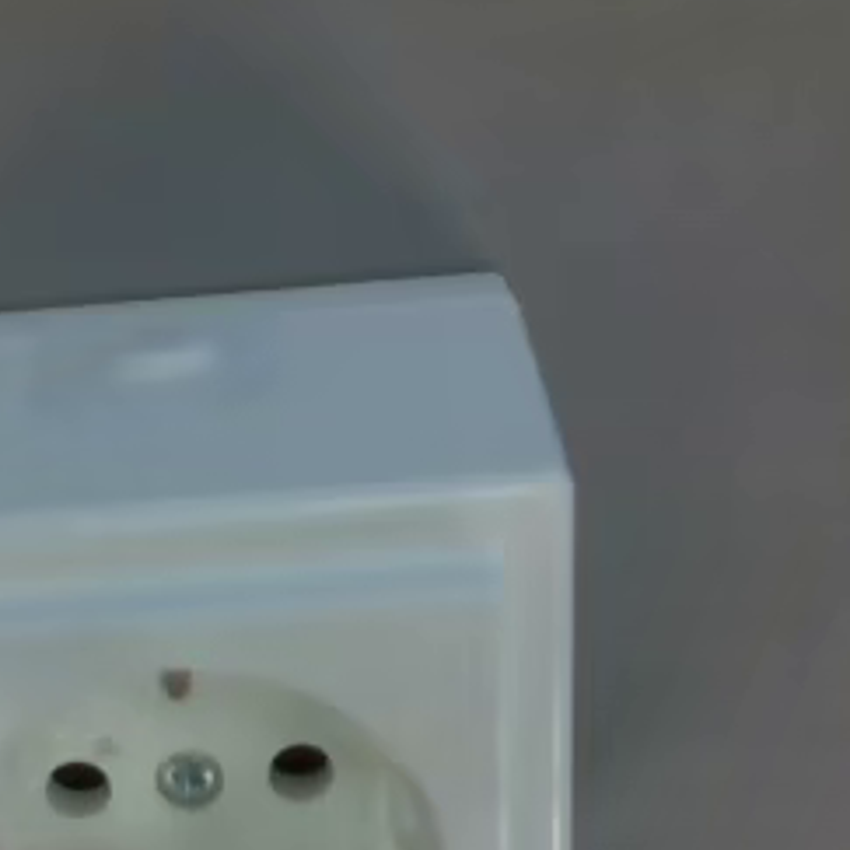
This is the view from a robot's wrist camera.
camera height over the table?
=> Roughly 7.5 in
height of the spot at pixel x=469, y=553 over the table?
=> Roughly 1.8 in
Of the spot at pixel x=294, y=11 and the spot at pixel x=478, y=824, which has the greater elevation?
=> The spot at pixel x=478, y=824
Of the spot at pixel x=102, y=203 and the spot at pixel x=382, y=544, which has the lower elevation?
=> The spot at pixel x=102, y=203
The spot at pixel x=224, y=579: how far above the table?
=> Roughly 1.9 in
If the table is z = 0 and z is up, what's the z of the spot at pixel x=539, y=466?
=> Roughly 1.7 in
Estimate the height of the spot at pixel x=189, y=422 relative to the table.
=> Roughly 1.2 in
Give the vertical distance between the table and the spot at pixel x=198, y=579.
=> Roughly 1.9 in
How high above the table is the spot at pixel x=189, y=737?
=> Roughly 1.3 in
